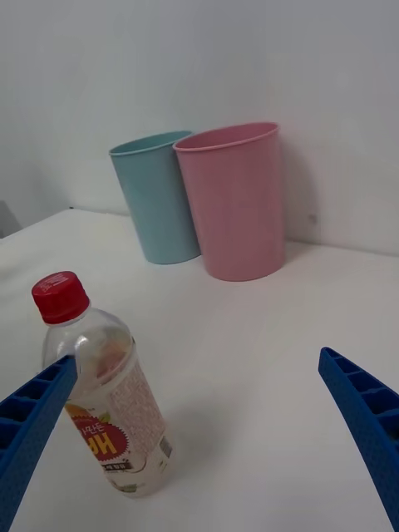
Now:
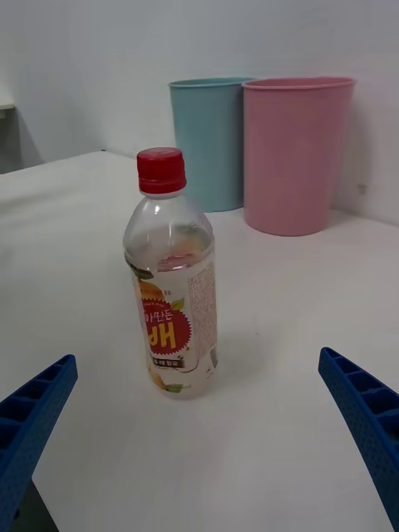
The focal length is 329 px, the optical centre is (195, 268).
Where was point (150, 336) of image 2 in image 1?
[89, 446]
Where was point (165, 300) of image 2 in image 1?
[92, 415]
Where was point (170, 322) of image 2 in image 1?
[104, 432]
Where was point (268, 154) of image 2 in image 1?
[209, 208]
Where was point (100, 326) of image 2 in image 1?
[62, 418]
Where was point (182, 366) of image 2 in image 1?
[130, 467]
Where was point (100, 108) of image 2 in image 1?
[59, 170]
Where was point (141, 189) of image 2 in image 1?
[44, 321]
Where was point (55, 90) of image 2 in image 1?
[16, 157]
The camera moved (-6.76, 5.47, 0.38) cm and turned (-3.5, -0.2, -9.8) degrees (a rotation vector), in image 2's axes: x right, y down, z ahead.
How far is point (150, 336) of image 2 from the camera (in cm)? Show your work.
In image 1: (89, 446)
Lens distortion: small
Corrected for the turn = (89, 446) rotated by (3.5, 0.2, 9.8) degrees = (67, 401)
Parallax in x = 67 - 150 = -83 px
Pixels from centre = 67 - 195 = -128 px
Depth = (focal length × move right - pixels from centre × move ahead) / parallax = (329 × (-6.76) - (-128) × 0.38) / (-83) = (-2224.04 - (-48.64)) / (-83) = -2175.4 / (-83) = 26.2 cm
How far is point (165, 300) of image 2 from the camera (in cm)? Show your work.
In image 1: (92, 415)
Lens distortion: small
Corrected for the turn = (92, 415) rotated by (3.5, 0.2, 9.8) degrees = (74, 373)
Parallax in x = 74 - 165 = -91 px
Pixels from centre = 74 - 195 = -121 px
Depth = (focal length × move right - pixels from centre × move ahead) / parallax = (329 × (-6.76) - (-121) × 0.38) / (-91) = (-2224.04 - (-45.98)) / (-91) = -2178.06 / (-91) = 23.9 cm
